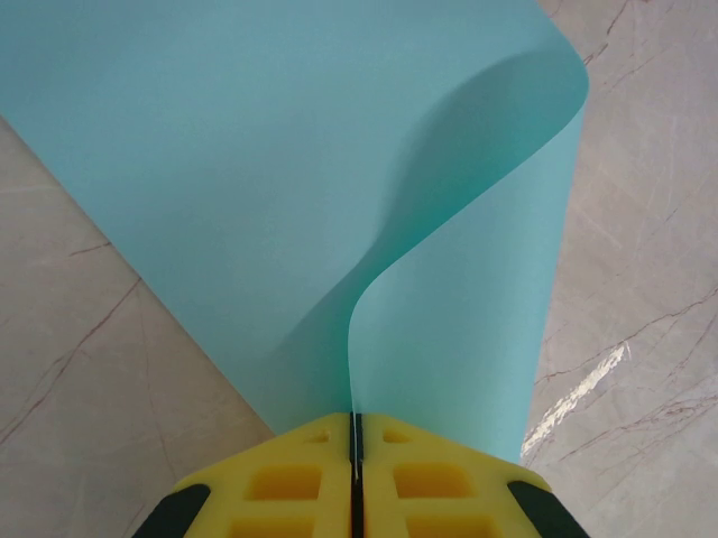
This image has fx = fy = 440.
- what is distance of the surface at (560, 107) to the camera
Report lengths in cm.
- 10.2cm.
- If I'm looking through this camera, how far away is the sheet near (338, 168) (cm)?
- 8.7cm.
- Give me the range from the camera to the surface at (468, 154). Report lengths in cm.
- 9.5cm.
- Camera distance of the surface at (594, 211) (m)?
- 0.109m.
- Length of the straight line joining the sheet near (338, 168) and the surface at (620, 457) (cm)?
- 11.2cm.
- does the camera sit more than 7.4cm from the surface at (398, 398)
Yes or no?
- Yes.
